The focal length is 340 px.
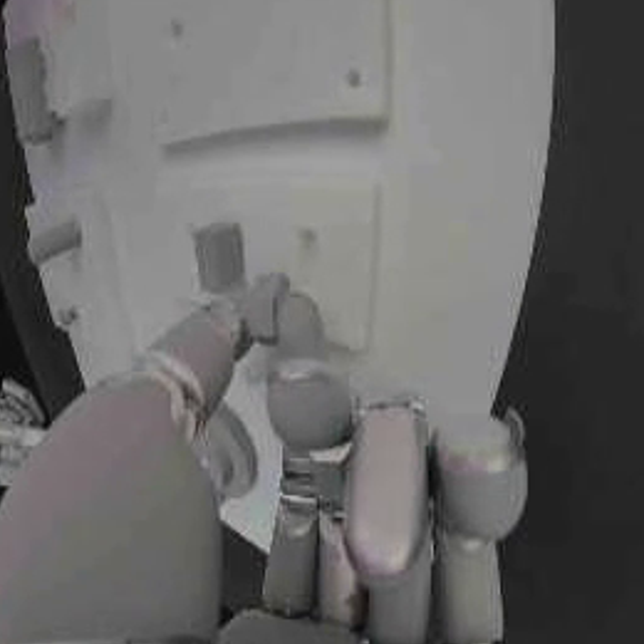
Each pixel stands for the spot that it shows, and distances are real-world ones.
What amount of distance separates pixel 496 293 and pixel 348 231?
5.7cm

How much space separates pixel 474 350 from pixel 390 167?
0.062 meters

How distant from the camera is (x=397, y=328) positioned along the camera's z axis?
138 mm

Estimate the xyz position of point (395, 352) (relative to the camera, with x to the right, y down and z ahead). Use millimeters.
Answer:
(31, 10, 141)

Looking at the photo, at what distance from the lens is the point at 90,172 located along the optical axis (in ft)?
0.643

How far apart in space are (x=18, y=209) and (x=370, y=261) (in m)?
0.416

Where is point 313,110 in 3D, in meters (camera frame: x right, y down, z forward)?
(-0.001, -0.062, 0.118)

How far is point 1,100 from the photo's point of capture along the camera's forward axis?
0.260 metres

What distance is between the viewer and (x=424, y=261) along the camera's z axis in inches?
4.93

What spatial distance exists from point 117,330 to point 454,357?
22.3cm

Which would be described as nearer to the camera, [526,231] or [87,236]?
[526,231]

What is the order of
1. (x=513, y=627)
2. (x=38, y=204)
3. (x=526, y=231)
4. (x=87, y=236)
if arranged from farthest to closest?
(x=38, y=204)
(x=87, y=236)
(x=513, y=627)
(x=526, y=231)

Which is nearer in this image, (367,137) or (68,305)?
(367,137)

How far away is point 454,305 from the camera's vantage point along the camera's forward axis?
0.125 meters

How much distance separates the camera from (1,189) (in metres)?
0.309

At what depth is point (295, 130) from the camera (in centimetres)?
13.2

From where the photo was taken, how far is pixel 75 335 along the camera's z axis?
0.276 metres

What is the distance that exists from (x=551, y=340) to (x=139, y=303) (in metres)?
0.229

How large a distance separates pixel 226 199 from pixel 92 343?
0.642ft

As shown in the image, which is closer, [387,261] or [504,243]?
[504,243]

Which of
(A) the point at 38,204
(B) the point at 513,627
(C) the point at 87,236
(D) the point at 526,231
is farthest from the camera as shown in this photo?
(A) the point at 38,204

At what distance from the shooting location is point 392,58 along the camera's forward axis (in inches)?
4.29

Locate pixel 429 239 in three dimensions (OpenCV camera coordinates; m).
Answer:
(0.039, -0.025, 0.123)
